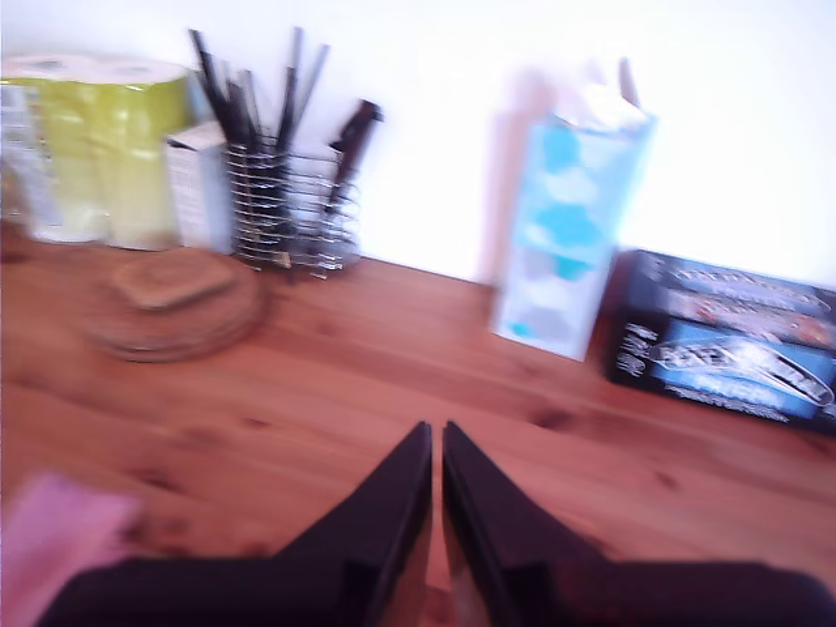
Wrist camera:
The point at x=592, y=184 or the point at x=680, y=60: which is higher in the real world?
point at x=680, y=60
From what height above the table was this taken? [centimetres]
38
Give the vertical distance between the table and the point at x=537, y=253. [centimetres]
12
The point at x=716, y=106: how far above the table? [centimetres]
25
